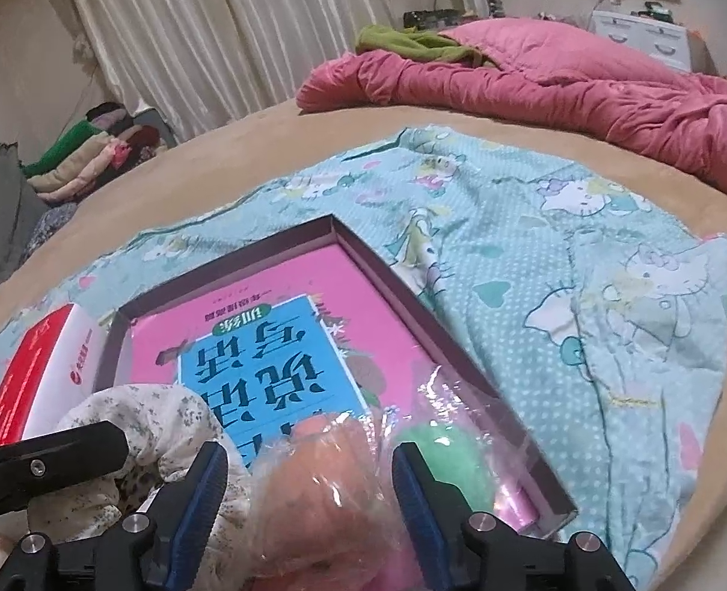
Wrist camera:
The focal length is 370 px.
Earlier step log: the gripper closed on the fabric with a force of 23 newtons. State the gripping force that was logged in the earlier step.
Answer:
The logged gripping force was 23 newtons.
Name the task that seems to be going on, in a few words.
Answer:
Handling items in a box
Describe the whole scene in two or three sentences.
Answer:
A black gripper reaches over a shallow dark-edged box holding a pink book with a blue title panel, plastic-wrapped round items in orange and green, and a piece of white patterned fabric. The box rests on a light blue sheet with a cartoon-cat print, with a red and white box beside it. Behind are rolled pink bedding, a pile of folded clothes or fabrics, and pale curtains.
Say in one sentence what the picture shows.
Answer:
The picture shows a gripper over an open box of assorted items on a blue cartoon-print sheet in a room with pink bedding and pale curtains.
What depth would a depth sensor at the camera report for the blue cartoon-cat sheet near <591, 279>?
Answer:
23.3 centimeters
What distance is the surface at <328, 153> from the camera at?
Answer:
63.6 centimeters
Give the depth of the green ball near <447, 466> relative to the camera.
Answer:
12.3 centimeters
